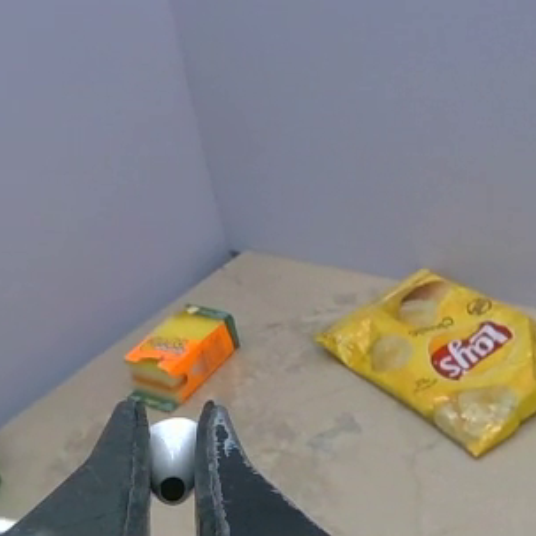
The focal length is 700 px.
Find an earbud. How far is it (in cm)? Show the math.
Pixel: (172, 453)
Opposite edges: (173, 418), (173, 505)
Span in the image = 505 - 418 = 87 px
True span ≈ 1.6 cm
Depth = focal length × true span / span in the image = 700 × 1.6 / 87 = 12.9 cm
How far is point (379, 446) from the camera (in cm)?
63.3
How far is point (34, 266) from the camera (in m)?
0.845
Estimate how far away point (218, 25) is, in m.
0.852
